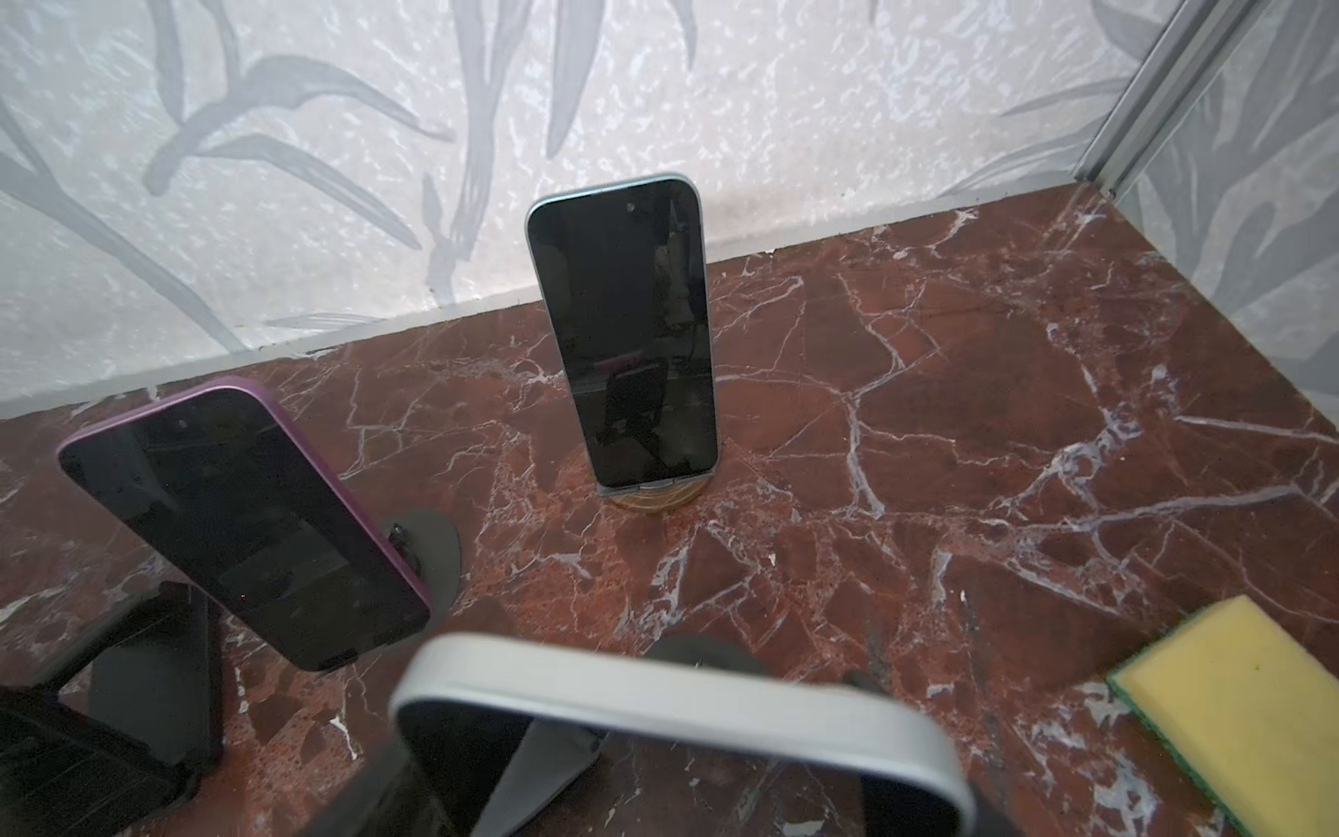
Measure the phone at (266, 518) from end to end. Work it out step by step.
True size ≈ 14.7 cm
Edges: (137, 409), (405, 635)
Size in pixels = √((405 - 137)² + (635 - 409)²) = 351 px
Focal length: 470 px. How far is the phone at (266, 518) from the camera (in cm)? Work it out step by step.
Depth = focal length × true size / size in pixels = 470 × 14.7 / 351 = 19.7 cm
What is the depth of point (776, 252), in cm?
40.0
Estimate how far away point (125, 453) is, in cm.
17.4
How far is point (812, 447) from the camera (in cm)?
31.3
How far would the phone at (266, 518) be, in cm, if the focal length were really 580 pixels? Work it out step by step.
Depth = focal length × true size / size in pixels = 580 × 14.7 / 351 = 24.3 cm
